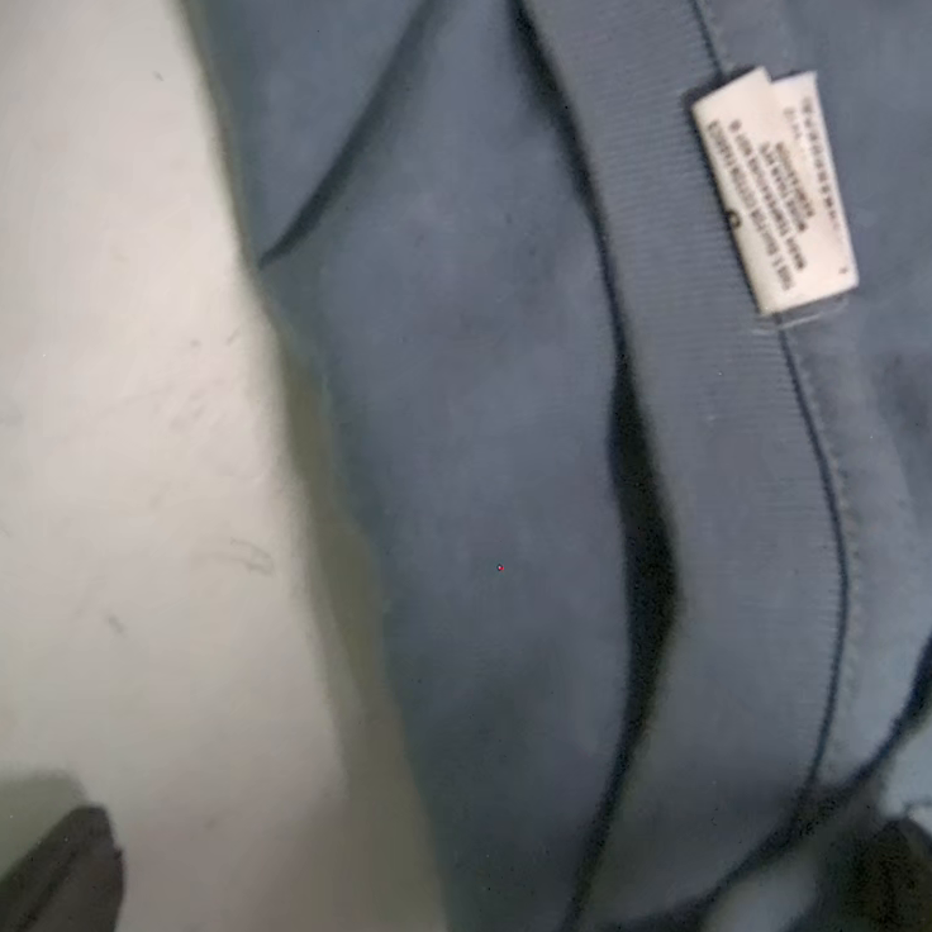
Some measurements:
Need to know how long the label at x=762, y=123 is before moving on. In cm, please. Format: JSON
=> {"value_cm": 2.6}
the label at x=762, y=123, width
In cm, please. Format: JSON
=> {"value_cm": 1.4}
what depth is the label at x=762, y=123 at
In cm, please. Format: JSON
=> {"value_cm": 10.0}
